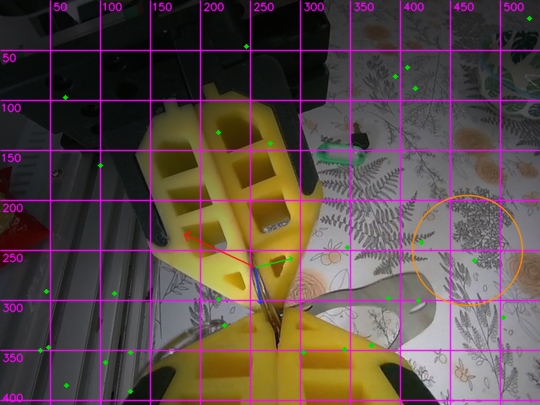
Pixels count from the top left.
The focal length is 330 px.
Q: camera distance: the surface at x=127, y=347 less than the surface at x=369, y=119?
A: Yes.
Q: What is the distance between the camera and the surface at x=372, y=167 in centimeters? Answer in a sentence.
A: Seen from the camera, the surface at x=372, y=167 lies at a depth of 32.8 cm.
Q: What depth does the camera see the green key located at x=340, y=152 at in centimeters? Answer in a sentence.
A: Seen from the camera, the green key located at x=340, y=152 lies at a depth of 33.0 cm.
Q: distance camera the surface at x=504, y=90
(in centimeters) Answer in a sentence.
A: The distance between the lens and the surface at x=504, y=90 is 32.3 cm.
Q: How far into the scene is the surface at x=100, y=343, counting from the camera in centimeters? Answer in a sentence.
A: From where the picture was taken, the surface at x=100, y=343 is about 24.0 cm away.
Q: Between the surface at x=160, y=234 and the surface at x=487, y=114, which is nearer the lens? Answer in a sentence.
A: Of the surface at x=487, y=114 and the surface at x=160, y=234, the lower depth value goes to the surface at x=160, y=234.
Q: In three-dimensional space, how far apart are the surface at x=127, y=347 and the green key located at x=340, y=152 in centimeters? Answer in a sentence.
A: The direct distance between the surface at x=127, y=347 and the green key located at x=340, y=152 works out to 25.1 cm.
